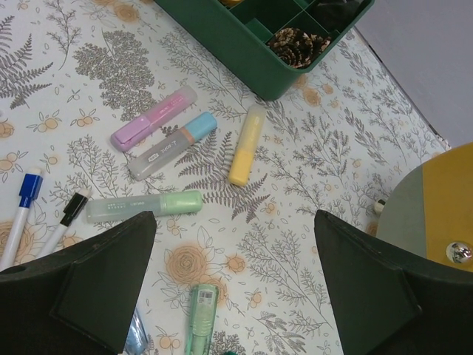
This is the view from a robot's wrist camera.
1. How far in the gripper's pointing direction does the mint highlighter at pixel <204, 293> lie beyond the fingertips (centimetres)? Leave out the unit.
2.2
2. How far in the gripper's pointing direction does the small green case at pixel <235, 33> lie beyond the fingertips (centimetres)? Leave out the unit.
27.3
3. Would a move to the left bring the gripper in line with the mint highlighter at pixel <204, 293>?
yes
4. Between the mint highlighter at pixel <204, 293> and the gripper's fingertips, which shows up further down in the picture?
the mint highlighter at pixel <204, 293>
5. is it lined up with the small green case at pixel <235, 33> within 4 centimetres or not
yes
